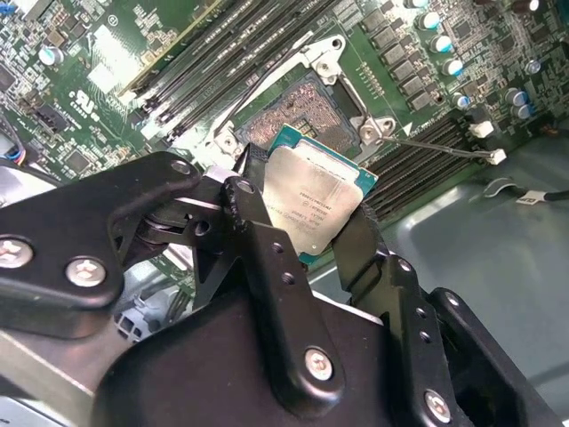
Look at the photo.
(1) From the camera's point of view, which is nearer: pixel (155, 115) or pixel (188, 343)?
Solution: pixel (188, 343)
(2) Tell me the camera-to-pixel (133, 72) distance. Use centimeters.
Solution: 20.0 cm
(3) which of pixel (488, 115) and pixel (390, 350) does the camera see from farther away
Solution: pixel (488, 115)
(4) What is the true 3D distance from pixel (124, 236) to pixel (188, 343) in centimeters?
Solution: 3.7 cm
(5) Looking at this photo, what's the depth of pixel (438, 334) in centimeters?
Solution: 9.2 cm
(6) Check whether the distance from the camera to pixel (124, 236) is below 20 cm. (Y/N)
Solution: Y
